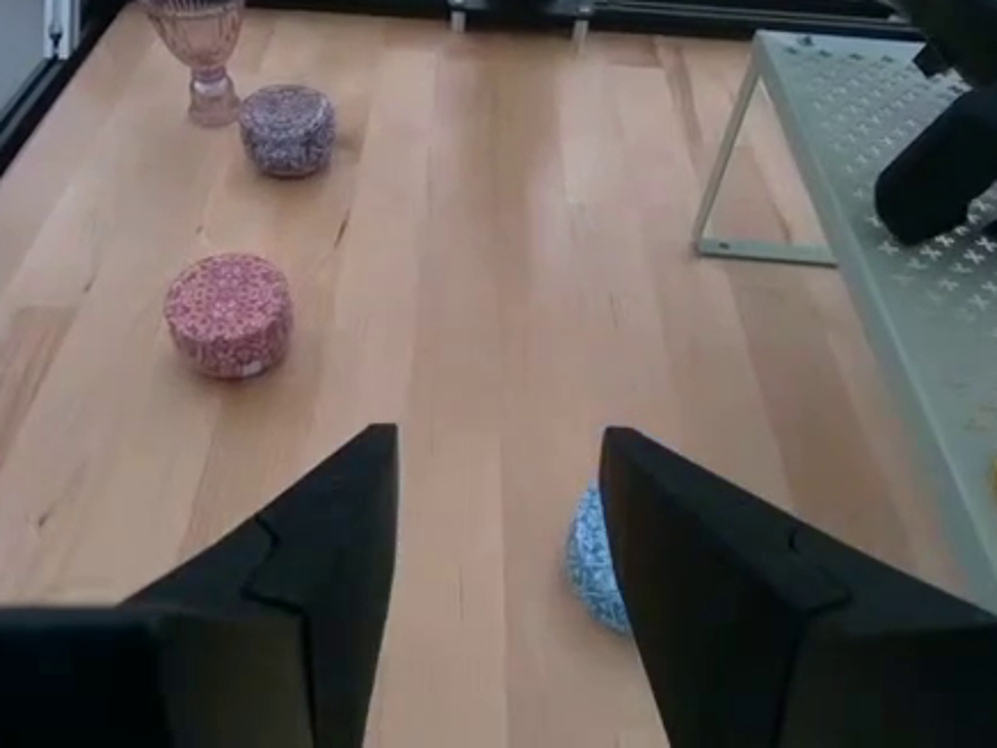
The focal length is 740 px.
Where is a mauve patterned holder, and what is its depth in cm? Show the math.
Position in the image: (229, 309)
Edges: (165, 316), (291, 316)
Size in the image = 291 - 165 = 126 px
Physical size ≈ 6.1 cm
Depth = focal length · physical size / size in the image = 740 · 6.1 / 126 = 35.8 cm
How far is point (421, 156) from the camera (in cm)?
52.2
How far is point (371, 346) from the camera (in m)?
0.404
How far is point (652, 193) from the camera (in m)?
0.506
